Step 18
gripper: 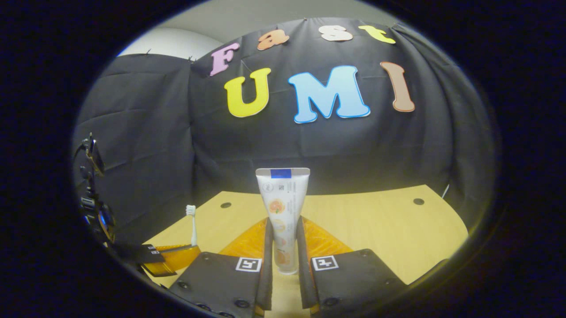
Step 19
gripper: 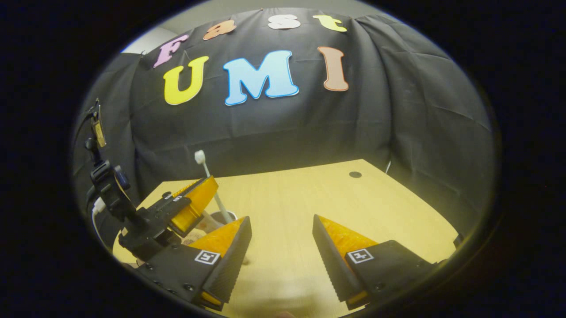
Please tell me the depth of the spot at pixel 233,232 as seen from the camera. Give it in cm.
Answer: 10.6 centimetres or so.
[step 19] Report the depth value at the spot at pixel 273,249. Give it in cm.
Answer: Close to 24.6 centimetres.
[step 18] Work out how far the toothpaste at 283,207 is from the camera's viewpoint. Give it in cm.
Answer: Roughly 12.1 centimetres from the viewpoint.
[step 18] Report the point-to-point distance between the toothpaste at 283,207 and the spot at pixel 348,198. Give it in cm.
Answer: Roughly 49.5 centimetres in a straight line.
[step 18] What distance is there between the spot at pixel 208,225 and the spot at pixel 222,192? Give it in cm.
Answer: It comes to 31.9 centimetres.
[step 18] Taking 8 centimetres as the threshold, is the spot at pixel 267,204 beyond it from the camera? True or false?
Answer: true
